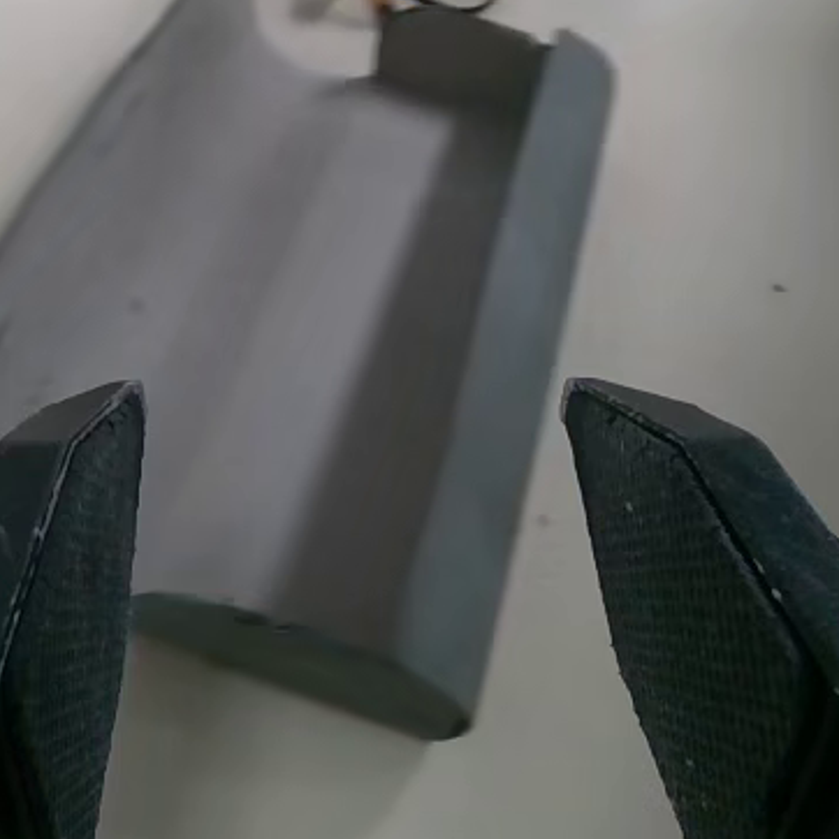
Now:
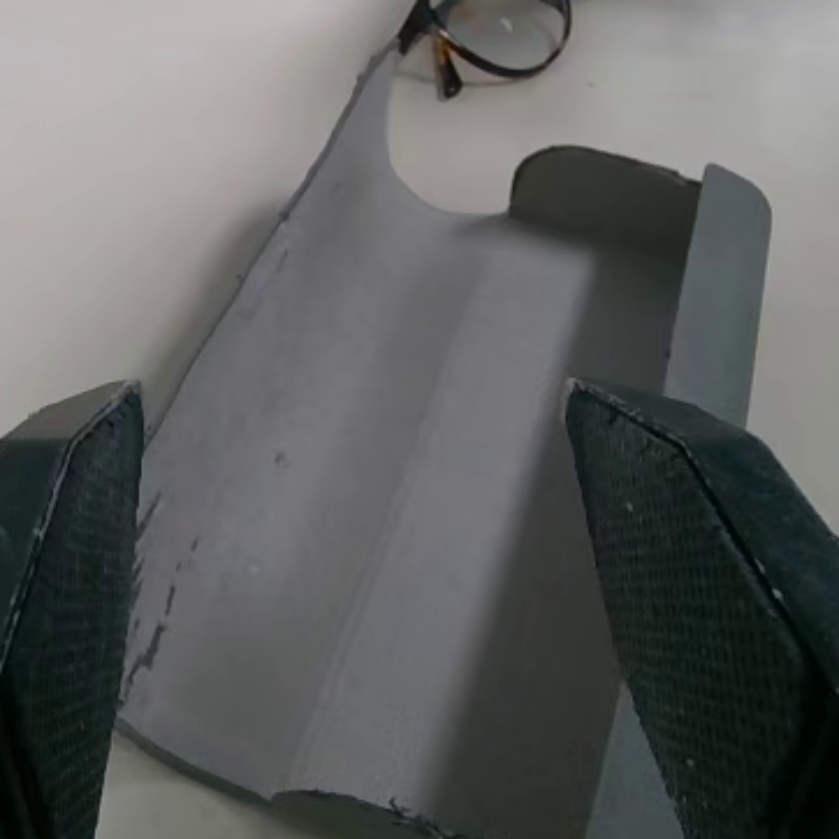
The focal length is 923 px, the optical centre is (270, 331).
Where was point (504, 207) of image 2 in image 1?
[368, 71]
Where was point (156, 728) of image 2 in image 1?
hidden
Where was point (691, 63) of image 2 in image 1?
out of view
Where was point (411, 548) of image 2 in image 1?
[260, 387]
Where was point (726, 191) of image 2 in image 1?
[577, 56]
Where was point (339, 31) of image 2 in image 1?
out of view
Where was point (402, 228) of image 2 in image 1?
[266, 87]
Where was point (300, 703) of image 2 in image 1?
[145, 528]
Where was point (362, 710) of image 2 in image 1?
[206, 534]
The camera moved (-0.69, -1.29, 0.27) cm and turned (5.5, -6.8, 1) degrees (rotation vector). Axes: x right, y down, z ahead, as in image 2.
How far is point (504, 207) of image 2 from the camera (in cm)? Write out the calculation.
Match in image 1: (368, 71)
Lens distortion: small
With the camera's turn undone = (368, 71) rotated by (-5.5, 6.8, -1) degrees = (474, 158)
Shift in y = 158 - 207 = -49 px
Pixels from centre = 158 - 331 = -173 px
Depth = (focal length × move down - pixels from centre × move ahead) / shift = (923 × (-1.29) - (-173) × 0.27) / (-49) = (-1190.67 - (-46.71)) / (-49) = -1143.96 / (-49) = 23.3 cm
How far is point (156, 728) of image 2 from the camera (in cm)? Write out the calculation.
Match in image 1: hidden, so can't triangulate
Estimated depth ≈ 15.0 cm
